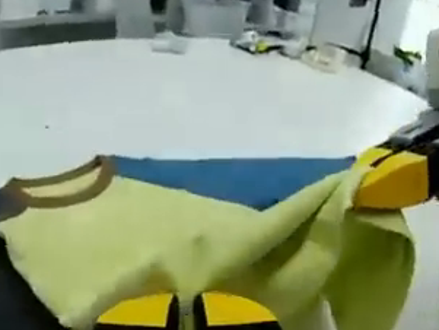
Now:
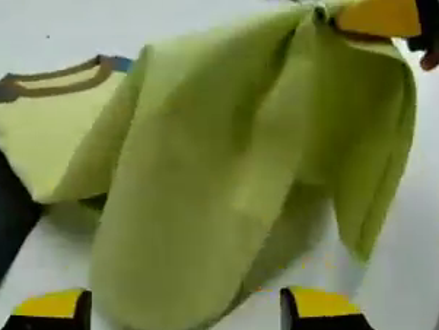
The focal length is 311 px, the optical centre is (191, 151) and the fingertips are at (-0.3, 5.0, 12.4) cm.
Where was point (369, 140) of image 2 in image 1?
[372, 284]
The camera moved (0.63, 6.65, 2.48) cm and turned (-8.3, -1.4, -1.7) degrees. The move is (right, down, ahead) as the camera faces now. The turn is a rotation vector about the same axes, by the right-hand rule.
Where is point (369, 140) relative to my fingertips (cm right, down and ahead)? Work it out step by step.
In image 1: (372, 284)
Lens distortion: too large to triangulate
Estimated depth ~ 16.0 cm
Right of the camera ~ 10.4 cm
Down from the camera ~ -0.6 cm
Offset = (right, down, depth) - fingertips = (10.4, -0.6, 16.0) - (-0.3, 5.0, 12.4) = (10.7, -5.6, 3.6) cm
Between the fingers? no
